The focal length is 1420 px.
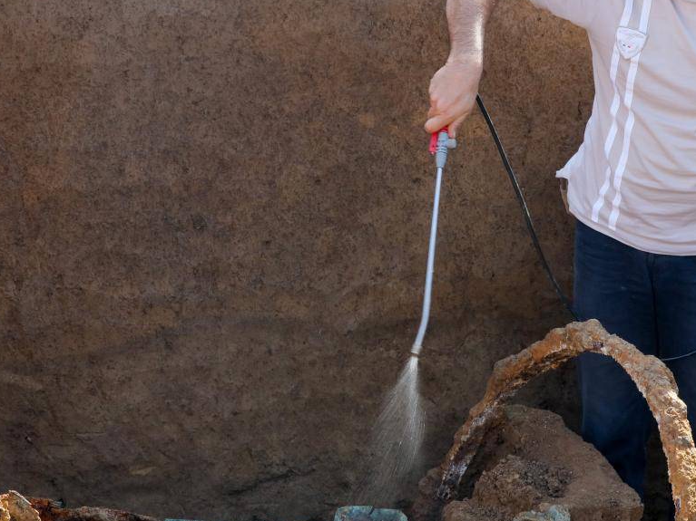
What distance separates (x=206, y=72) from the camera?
4.79 metres

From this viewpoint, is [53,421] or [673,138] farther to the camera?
[53,421]

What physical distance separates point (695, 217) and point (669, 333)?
0.45 meters

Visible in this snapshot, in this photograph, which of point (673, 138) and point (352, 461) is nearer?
point (673, 138)

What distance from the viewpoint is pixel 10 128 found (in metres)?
4.76

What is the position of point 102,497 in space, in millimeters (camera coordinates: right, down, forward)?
(-894, 865, 5158)

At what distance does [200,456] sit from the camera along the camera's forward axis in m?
5.17

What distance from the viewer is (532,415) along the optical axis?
15.5ft

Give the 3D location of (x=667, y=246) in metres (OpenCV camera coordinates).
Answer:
(0.97, -0.04, 4.31)

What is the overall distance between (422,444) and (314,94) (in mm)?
1374

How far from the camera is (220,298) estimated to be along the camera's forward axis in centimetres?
505

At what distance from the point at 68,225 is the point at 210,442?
3.12 ft

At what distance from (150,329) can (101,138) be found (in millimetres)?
705

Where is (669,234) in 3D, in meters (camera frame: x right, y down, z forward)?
(0.98, -0.08, 4.30)

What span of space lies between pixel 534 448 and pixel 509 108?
1.21m

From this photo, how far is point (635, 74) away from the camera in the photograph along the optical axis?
4149 mm

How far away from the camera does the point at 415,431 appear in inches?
206

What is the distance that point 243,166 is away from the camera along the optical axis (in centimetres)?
491

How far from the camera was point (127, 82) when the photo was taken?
477 cm

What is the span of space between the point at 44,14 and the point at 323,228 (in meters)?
1.18

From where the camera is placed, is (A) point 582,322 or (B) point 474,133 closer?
(A) point 582,322
